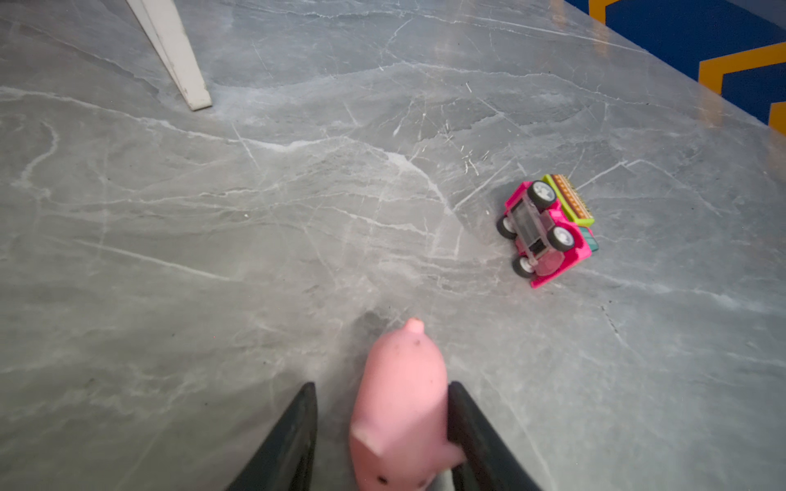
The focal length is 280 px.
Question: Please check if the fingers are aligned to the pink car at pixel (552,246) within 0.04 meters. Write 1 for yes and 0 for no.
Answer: 0

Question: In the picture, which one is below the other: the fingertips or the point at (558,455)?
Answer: The point at (558,455)

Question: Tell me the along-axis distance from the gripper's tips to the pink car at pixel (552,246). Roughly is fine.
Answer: Approx. 4 centimeters

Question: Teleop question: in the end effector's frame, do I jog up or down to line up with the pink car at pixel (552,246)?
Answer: Up

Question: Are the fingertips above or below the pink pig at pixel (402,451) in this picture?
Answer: Above

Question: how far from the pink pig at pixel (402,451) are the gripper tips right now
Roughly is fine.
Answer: Approx. 2 centimeters

